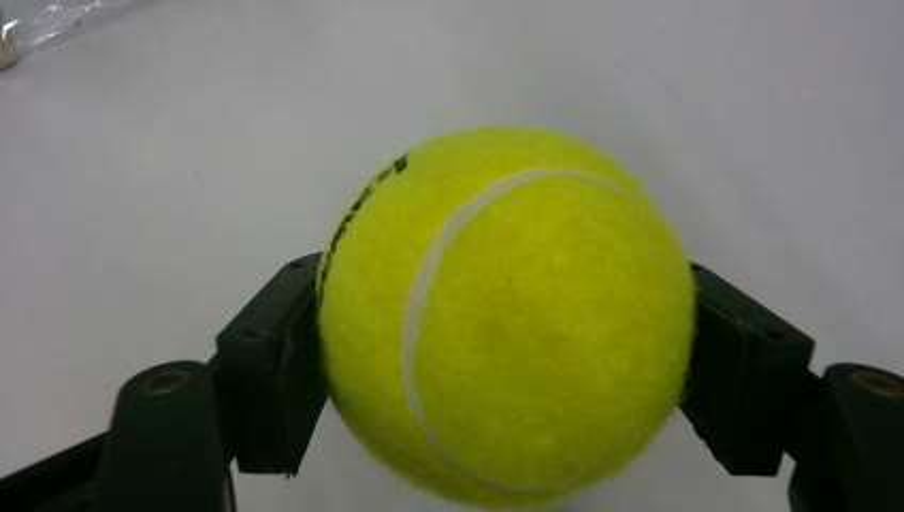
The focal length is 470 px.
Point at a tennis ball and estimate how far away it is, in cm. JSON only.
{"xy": [506, 284], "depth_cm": 6.0}
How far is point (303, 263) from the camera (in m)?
0.092
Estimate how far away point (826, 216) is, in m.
0.160
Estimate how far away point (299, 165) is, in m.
0.166
